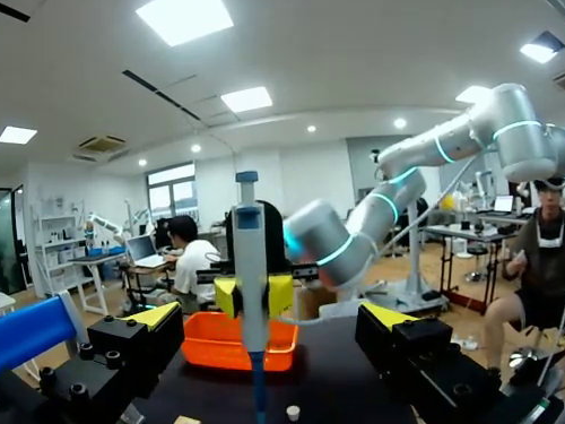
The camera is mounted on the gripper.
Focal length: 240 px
Euclidean the pipette at (248, 276)–point (296, 401) (feet)	1.2
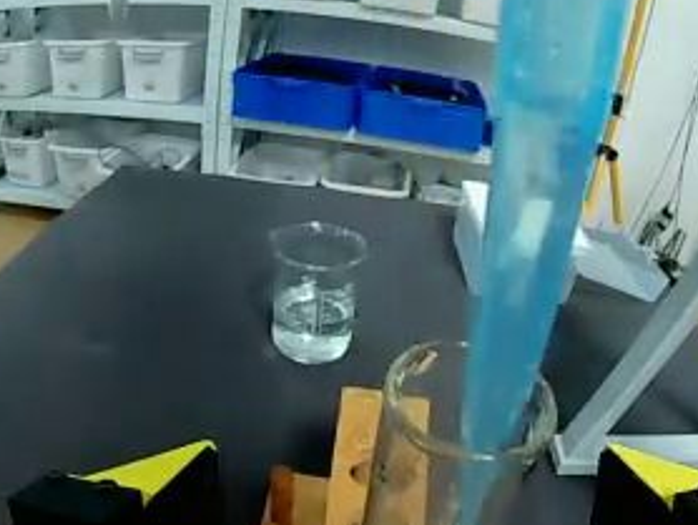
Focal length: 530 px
Euclidean point (234, 227)–point (136, 320) (feet)	0.6
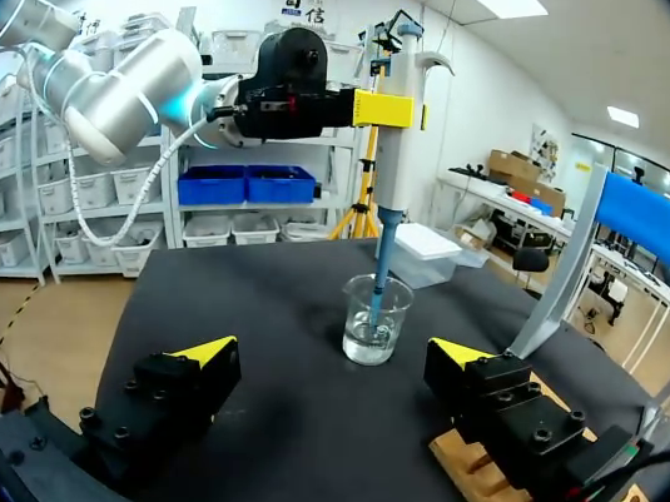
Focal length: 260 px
Euclidean point (392, 292)–point (368, 394) (feet)	0.4
